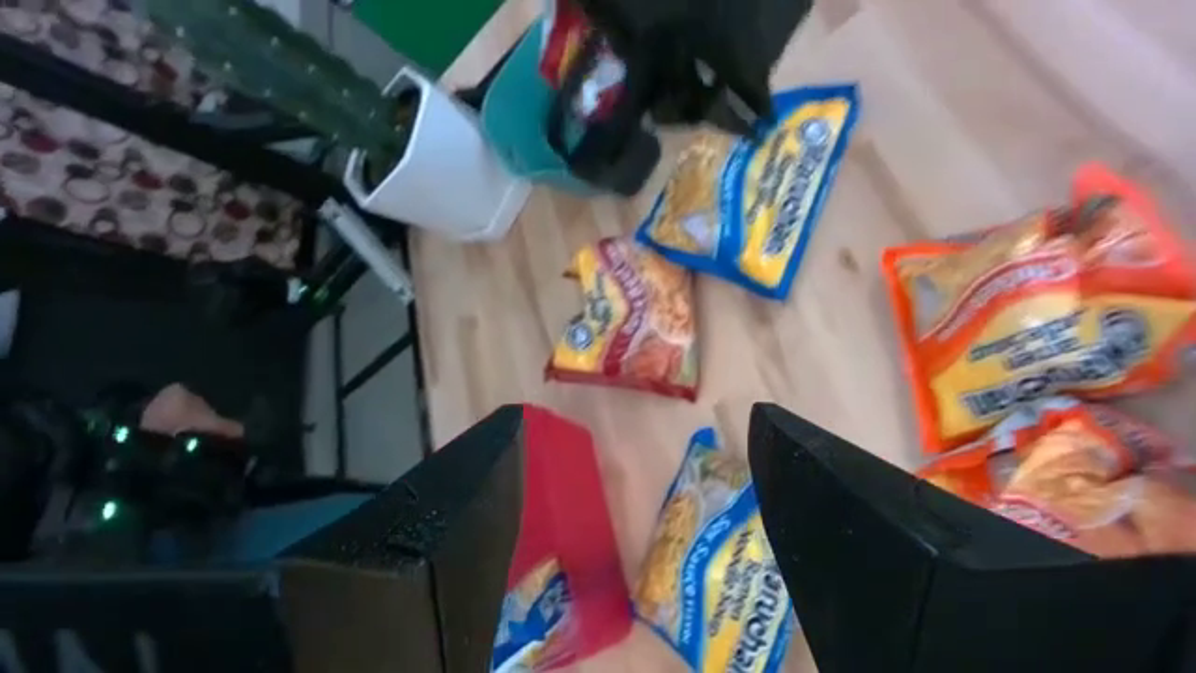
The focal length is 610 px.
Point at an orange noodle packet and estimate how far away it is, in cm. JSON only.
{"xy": [628, 343], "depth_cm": 45.0}
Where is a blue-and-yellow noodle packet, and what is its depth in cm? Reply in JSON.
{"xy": [729, 225], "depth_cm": 42.1}
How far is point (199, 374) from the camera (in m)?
2.501
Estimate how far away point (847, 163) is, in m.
0.407
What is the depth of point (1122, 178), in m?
0.305
